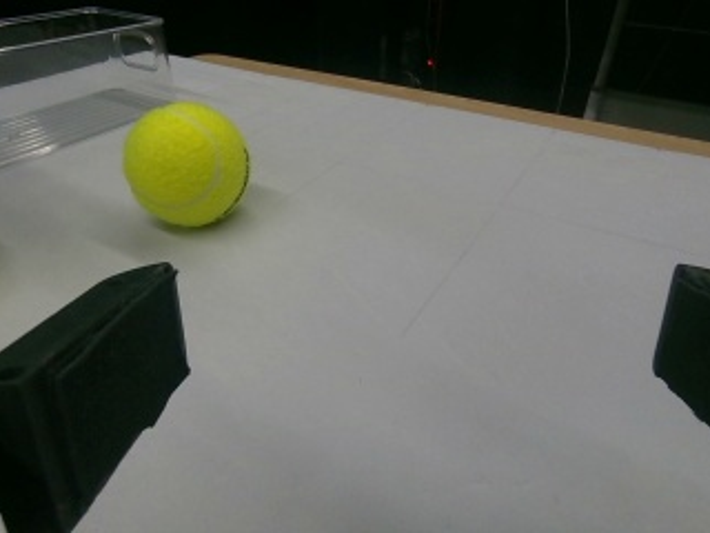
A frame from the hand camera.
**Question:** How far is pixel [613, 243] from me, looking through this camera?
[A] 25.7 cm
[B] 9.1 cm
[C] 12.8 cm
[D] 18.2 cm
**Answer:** A

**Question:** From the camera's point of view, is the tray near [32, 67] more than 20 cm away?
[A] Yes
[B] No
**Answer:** A

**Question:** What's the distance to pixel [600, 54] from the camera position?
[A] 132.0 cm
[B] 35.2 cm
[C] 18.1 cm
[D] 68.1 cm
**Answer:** A

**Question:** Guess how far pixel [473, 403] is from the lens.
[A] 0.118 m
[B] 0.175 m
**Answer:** B

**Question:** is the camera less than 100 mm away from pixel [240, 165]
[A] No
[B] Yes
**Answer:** A

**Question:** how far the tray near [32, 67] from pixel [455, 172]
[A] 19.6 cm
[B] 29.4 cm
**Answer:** B

